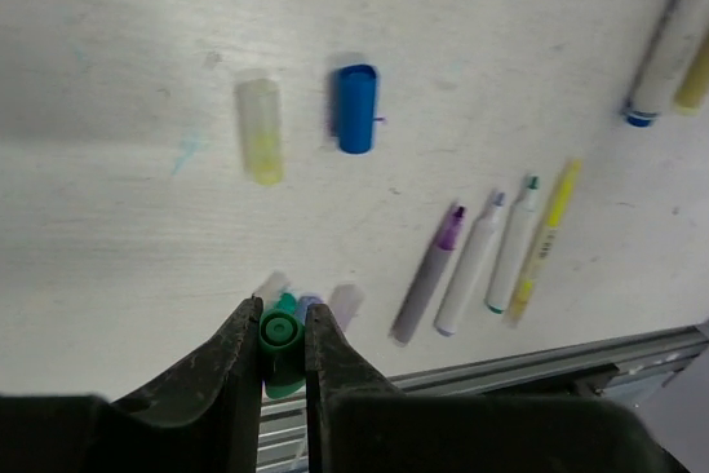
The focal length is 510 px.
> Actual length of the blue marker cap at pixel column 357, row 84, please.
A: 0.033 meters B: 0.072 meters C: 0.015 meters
A
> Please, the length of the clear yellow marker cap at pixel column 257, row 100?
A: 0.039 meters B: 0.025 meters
A
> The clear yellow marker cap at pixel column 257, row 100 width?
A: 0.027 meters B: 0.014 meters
B
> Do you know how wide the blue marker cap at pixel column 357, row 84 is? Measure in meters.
0.015 meters
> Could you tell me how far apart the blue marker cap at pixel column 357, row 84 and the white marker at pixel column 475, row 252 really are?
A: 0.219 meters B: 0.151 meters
B
